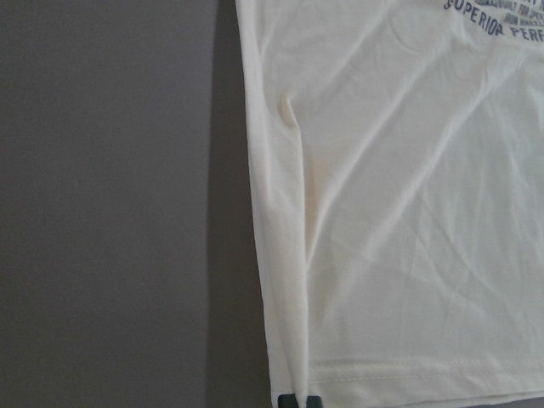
From the lens, the surface at 178,76 is about 194 millimetres away.
The depth of the surface at 235,195 is 195 millimetres.
The scene depth at the surface at 406,65 is 236 millimetres.
The range from the camera to the surface at 25,158 is 169 millimetres.
